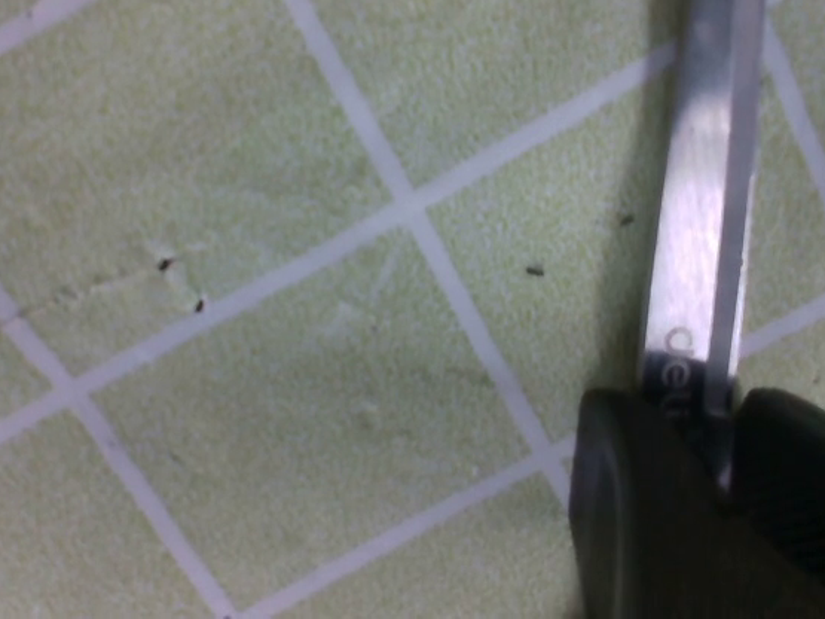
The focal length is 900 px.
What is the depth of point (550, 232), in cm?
11.4
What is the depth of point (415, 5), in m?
0.107
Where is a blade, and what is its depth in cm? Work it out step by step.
Pixel: (696, 295)
Endpoints: (668, 164), (752, 172)
Size in pixels = sqrt((752 - 668)^2 + (172 - 164)^2) = 84 px
Physical size ≈ 1.0 cm
Distance from the camera = focal length * physical size / size in pixels = 900 * 1.0 / 84 = 10.7 cm
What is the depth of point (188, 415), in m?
0.116
